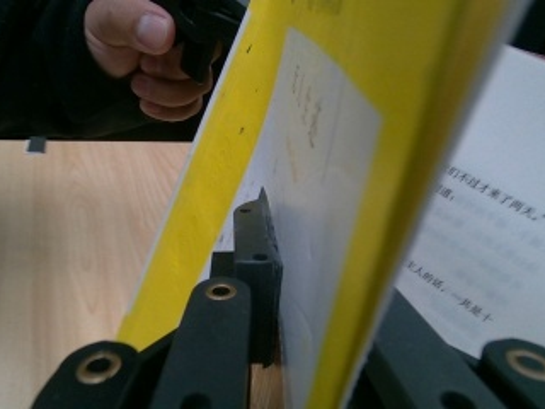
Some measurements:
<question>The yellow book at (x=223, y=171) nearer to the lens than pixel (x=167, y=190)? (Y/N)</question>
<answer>Y.</answer>
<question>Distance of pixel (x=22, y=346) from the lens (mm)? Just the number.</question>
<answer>244</answer>
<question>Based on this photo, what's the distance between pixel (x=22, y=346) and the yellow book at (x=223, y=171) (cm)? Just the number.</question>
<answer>22.0</answer>
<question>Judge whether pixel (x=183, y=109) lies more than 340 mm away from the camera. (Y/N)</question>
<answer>N.</answer>
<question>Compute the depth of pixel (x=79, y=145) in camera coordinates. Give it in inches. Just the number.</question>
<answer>19.6</answer>
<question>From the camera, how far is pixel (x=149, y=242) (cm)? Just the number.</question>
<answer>37.0</answer>
